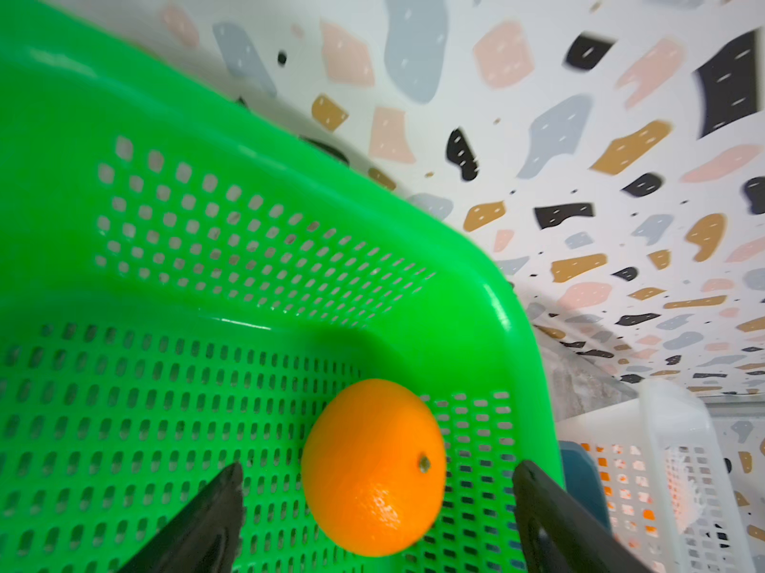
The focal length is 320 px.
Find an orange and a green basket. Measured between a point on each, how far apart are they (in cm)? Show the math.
Orange: pixel (374, 454), depth: about 13.3 cm
Green basket: pixel (173, 277), depth: about 13.3 cm
Difference across the image: about 10.8 cm
Depth difference = 13.3 - 13.3 = 0.0 cm
Total distance = sqrt(difference across the image^2 + depth difference^2) = sqrt(10.8^2 + 0.0^2) = 10.8 cm
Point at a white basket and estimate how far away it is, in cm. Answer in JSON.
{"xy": [648, 440], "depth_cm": 23.4}
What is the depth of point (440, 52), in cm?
15.4
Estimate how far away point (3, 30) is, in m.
0.066
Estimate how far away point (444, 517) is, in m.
0.170
